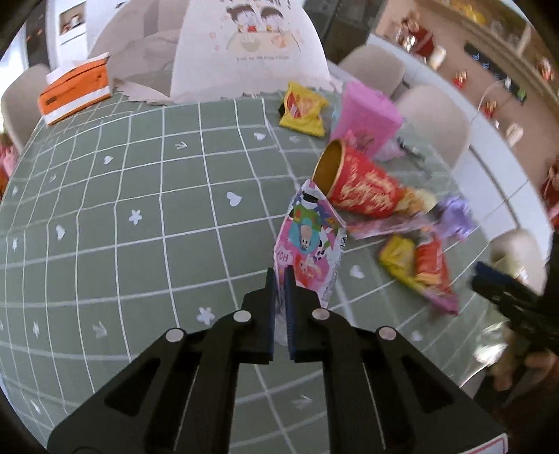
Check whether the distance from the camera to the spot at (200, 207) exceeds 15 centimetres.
Yes.
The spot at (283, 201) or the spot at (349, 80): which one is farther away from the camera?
The spot at (349, 80), it's more distant.
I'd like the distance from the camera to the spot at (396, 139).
Maybe 37.0 centimetres.
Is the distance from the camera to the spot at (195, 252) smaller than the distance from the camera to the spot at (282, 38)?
Yes.
